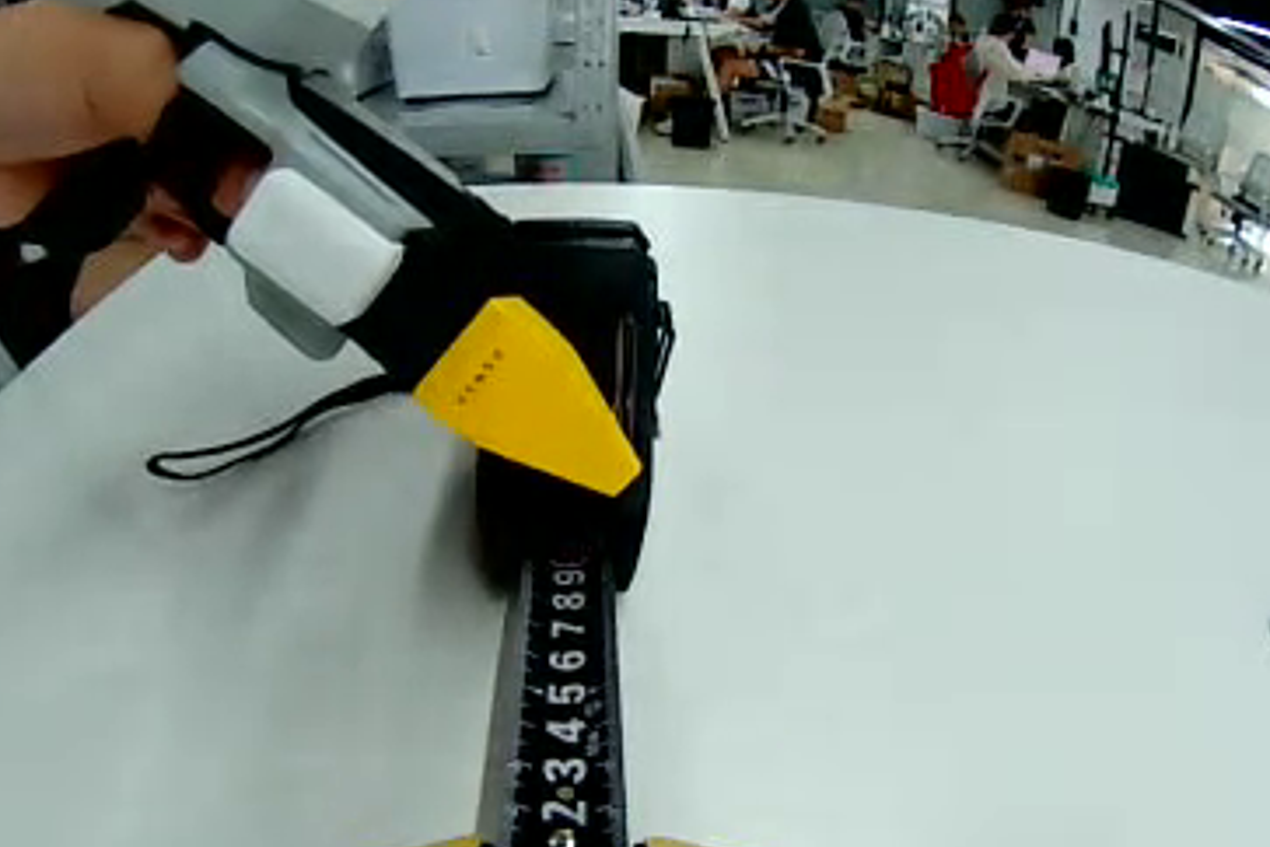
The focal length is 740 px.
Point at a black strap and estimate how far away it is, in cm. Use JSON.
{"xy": [362, 390], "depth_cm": 27.8}
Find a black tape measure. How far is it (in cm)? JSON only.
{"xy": [565, 834], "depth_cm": 11.6}
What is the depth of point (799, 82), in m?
3.823
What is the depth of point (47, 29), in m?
0.105
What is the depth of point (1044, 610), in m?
0.194
